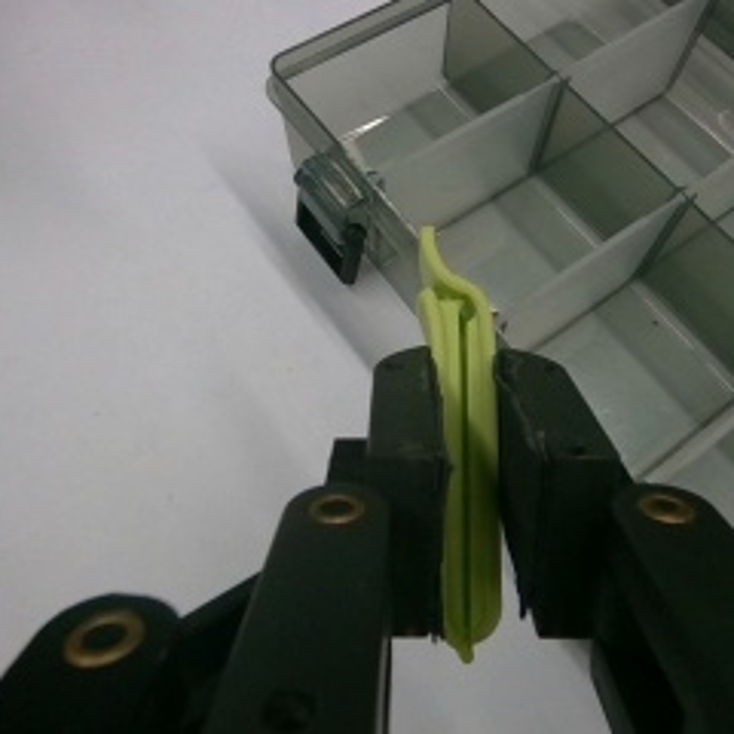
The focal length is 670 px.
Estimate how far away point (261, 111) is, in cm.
22.6
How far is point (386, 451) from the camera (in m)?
0.07
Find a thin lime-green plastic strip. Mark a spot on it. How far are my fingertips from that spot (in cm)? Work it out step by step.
Where the fingertips would meet: at (461, 405), depth ~ 11.2 cm
Thin lime-green plastic strip: at (463, 380), depth ~ 8.9 cm
Ahead = object depth - fingertip depth = 8.9 - 11.2 = -2.3 cm
Right of the fingertips ~ -0.2 cm
Down from the fingertips ~ -0.5 cm
Distance = sqrt(ahead**2 + right**2 + down**2) = sqrt((-2.3)**2 + (-0.2)**2 + (-0.5)**2) = 2.4 cm
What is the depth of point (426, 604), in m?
0.07
